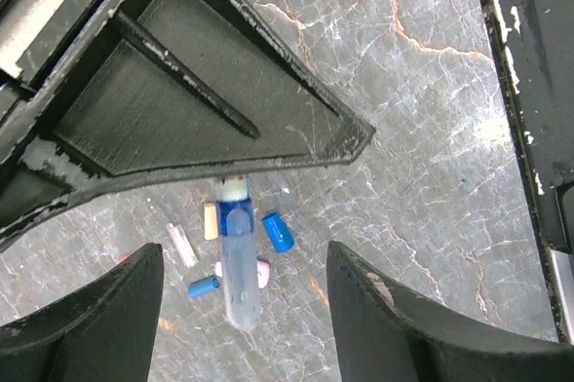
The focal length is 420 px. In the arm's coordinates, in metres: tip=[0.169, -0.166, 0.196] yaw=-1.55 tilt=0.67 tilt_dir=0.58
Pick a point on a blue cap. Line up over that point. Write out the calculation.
Blue cap: at (278, 231)
Spot straight below the gripper: (342, 148)
Gap right in the picture ≈ -0.044 m
Gap up in the picture ≈ -0.068 m
Picture right, in the arm's axes = (cos(yaw), sin(yaw)) = (cos(-1.55), sin(-1.55)) = (0.021, -1.000)
Picture up, in the arm's axes = (-sin(yaw), cos(yaw)) = (1.000, 0.021)
Move = gap right × picture right + gap up × picture up = -0.044 × (0.021, -1.000) + (-0.068) × (1.000, 0.021) = (-0.069, 0.043) m
New position = tip + move = (0.169, -0.166) + (-0.069, 0.043) = (0.100, -0.123) m
Distance to move = √((-0.069)² + 0.043²) = 0.081 m
Lined up before moving (within 0.02 m)? 0.081 ≥ 0.02, so no
